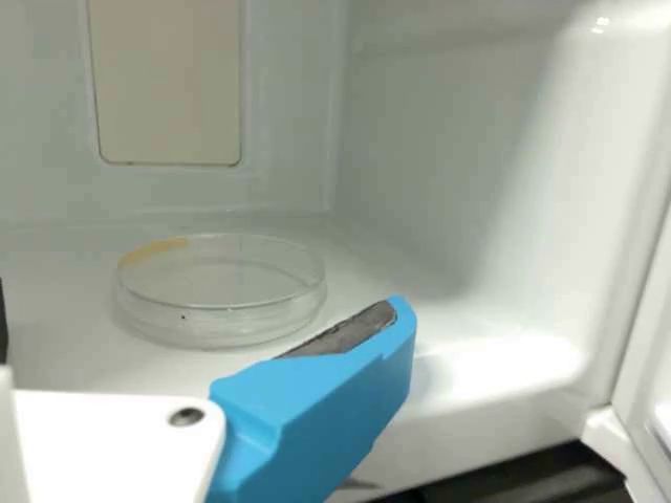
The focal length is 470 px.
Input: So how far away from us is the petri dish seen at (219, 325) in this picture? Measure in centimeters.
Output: Approx. 19.1 cm
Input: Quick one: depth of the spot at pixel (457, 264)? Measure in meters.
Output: Approx. 0.266 m
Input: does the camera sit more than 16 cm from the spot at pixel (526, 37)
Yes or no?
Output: Yes
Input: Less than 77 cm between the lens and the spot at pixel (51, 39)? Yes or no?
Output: Yes
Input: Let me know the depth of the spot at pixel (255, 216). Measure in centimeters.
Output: Approx. 38.7 cm
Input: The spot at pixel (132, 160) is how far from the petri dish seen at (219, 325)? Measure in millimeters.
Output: Approx. 216 mm
